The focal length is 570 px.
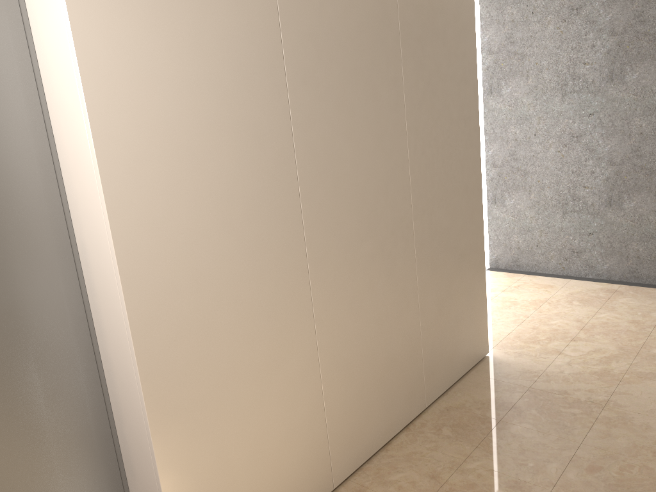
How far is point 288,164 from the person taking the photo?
2.16m

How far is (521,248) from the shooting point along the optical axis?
528cm

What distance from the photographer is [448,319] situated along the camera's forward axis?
3241 mm

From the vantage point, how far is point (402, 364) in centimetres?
289

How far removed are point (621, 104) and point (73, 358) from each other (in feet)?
14.3

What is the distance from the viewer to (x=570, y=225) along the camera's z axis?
4.94 m

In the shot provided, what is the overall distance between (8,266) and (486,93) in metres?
4.47

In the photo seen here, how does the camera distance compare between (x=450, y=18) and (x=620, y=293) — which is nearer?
(x=450, y=18)

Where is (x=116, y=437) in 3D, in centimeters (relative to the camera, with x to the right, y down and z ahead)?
(-72, 65, 194)

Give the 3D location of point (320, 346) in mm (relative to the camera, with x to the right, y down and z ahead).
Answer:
(-31, 421, 2387)

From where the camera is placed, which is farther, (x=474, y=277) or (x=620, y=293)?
(x=620, y=293)

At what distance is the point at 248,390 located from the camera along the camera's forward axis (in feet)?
6.86

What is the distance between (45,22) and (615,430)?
2911mm

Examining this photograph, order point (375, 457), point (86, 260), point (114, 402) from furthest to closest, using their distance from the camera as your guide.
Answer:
1. point (375, 457)
2. point (114, 402)
3. point (86, 260)

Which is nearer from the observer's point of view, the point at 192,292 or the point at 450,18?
the point at 192,292

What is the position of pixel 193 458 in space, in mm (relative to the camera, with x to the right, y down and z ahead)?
(-455, 716, 1917)

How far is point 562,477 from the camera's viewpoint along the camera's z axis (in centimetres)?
247

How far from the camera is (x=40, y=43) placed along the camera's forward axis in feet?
5.32

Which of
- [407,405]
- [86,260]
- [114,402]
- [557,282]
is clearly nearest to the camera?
[86,260]

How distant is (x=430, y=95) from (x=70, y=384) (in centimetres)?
213

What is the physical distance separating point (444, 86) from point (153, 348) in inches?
81.1

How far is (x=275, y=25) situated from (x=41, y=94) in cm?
84

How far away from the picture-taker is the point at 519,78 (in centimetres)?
492
